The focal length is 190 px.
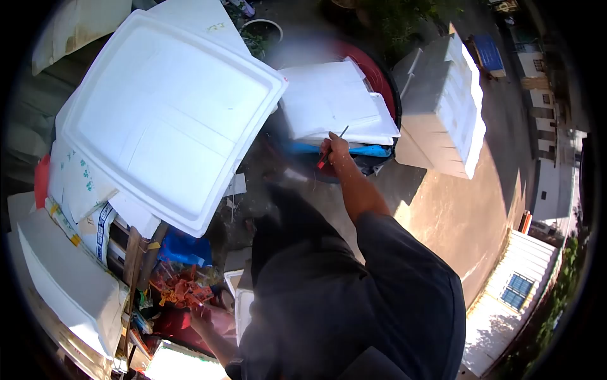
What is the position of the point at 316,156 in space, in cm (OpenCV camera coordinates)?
(6.7, -10.6, 76.1)

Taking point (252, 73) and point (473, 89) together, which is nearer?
point (252, 73)

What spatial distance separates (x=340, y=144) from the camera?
61.4 centimetres

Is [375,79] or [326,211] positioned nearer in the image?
[375,79]

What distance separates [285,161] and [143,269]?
758mm

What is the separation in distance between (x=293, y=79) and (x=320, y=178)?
1.424 ft

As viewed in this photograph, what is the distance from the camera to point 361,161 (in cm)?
83.9

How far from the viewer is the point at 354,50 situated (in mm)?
878

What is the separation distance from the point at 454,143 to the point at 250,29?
4.245 feet

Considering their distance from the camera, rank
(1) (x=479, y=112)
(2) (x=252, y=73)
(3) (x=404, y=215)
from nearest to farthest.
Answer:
(2) (x=252, y=73)
(1) (x=479, y=112)
(3) (x=404, y=215)

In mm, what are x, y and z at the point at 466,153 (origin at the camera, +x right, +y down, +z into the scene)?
(946, -169, 780)

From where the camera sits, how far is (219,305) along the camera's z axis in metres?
1.129

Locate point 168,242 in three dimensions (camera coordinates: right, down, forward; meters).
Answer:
(-0.461, 0.209, 0.546)

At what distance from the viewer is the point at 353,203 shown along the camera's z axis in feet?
1.549

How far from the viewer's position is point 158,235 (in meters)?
0.525

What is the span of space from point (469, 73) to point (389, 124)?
1032 mm

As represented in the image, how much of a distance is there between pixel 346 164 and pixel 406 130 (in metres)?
0.632

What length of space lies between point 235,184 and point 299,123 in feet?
2.269

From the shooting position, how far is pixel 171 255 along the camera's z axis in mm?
519

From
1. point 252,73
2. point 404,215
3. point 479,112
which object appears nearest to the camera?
point 252,73

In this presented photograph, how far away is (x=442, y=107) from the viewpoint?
26.32 inches

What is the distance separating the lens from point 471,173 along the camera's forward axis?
0.830 meters

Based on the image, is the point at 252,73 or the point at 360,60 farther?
the point at 360,60
